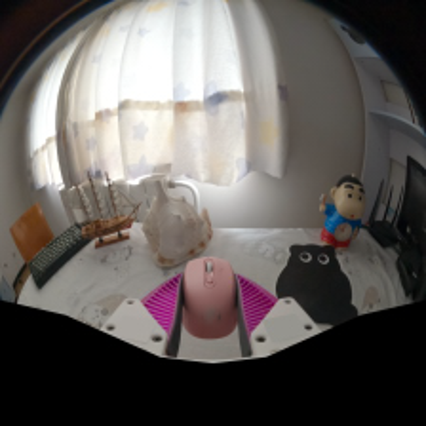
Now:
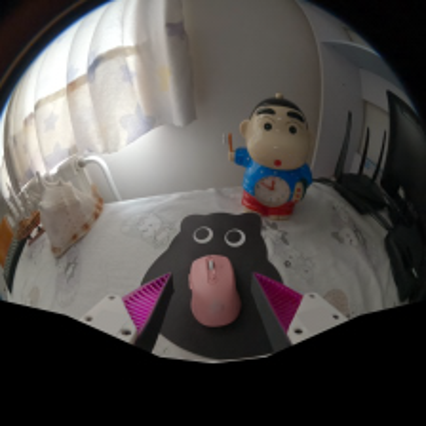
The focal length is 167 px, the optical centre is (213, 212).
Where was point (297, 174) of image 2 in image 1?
[357, 222]
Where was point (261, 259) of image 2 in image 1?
[337, 271]
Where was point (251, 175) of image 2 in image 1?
[334, 222]
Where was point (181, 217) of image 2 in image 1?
[288, 245]
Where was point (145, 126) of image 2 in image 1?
[246, 169]
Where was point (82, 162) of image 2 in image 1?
[172, 184]
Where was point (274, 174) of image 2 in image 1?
[346, 222]
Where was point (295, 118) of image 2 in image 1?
[362, 192]
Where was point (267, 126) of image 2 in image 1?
[349, 195]
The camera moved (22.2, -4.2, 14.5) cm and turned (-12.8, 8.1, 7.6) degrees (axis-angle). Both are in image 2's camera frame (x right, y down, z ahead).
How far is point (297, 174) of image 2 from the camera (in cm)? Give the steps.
Match in image 1: (357, 222)
Lens distortion: too large to triangulate
Depth by eye ≈ 25.3 cm
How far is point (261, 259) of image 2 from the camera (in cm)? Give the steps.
Match in image 1: (337, 271)
Lens distortion: too large to triangulate
Depth by eye ≈ 25.3 cm
